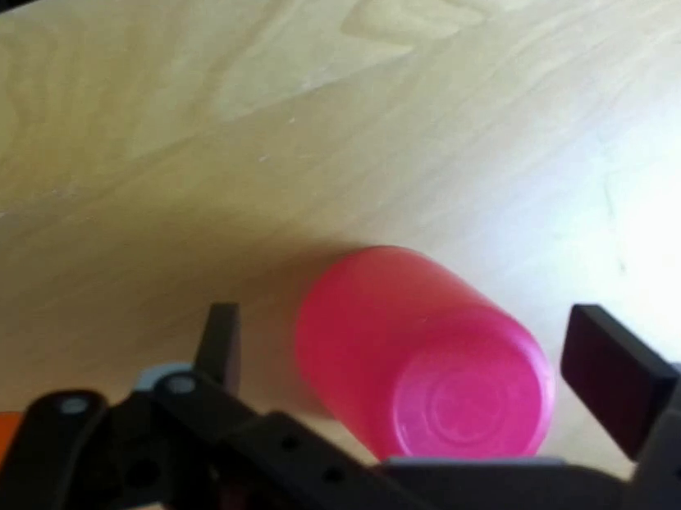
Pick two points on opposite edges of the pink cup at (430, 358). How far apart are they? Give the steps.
Real size: about 5.7 cm
Endpoints: (367, 447), (478, 293)
Apparent size = sqrt((478 - 367)^2 + (447 - 293)^2) = 190 px
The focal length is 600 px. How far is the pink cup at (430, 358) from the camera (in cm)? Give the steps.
Distance = focal length * real size / apparent size = 600 * 5.7 / 190 = 18.0 cm
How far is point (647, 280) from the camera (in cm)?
26.6
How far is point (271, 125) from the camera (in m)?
0.237
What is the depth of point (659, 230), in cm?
26.4
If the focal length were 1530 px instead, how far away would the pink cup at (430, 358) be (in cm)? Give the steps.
Distance = focal length * real size / apparent size = 1530 * 5.7 / 190 = 45.9 cm
